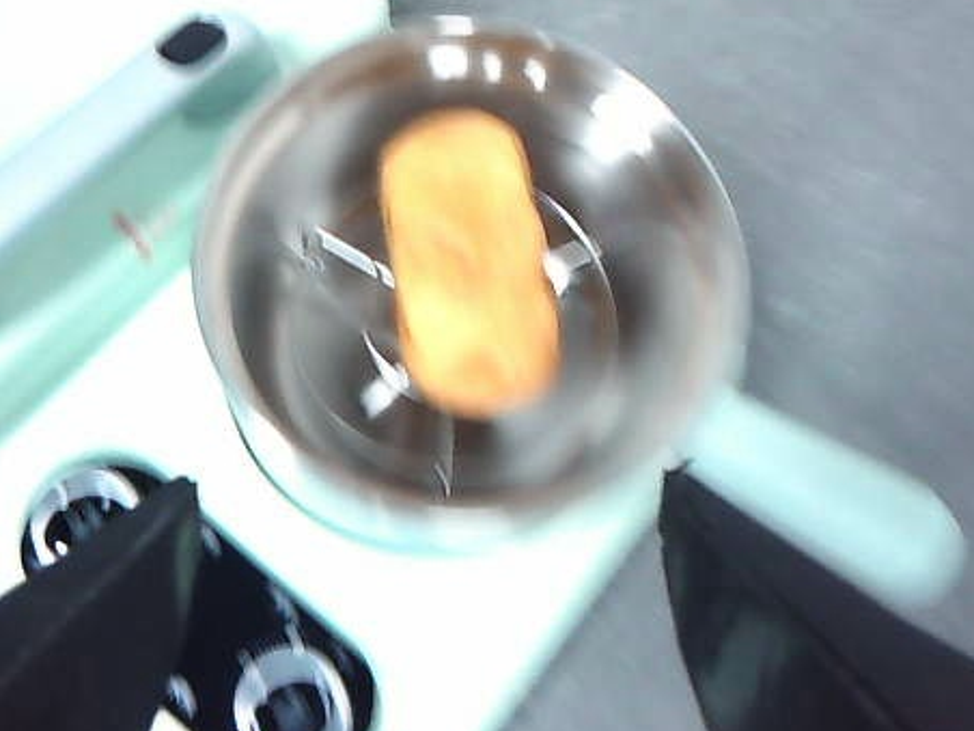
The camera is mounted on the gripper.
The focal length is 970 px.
> Tell me the along-axis distance from the gripper's tips to the small mint-green steamer at pixel (337, 481).
4.0 in.
> I need to line up with the small mint-green steamer at pixel (337, 481). How far sideways?
0.9 in left.
